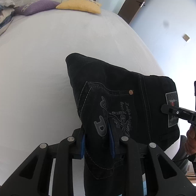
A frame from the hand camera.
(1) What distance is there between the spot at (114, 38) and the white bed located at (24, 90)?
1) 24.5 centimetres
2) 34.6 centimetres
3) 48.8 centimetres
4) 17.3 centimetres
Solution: 3) 48.8 centimetres
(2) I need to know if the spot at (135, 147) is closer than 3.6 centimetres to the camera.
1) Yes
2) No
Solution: 2) No
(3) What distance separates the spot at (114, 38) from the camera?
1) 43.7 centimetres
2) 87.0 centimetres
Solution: 1) 43.7 centimetres
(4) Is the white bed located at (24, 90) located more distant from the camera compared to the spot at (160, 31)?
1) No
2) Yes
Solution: 1) No
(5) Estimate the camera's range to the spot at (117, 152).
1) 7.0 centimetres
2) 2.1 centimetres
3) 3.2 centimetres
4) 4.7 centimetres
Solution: 1) 7.0 centimetres
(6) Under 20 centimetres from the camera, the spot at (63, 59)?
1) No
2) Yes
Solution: 1) No
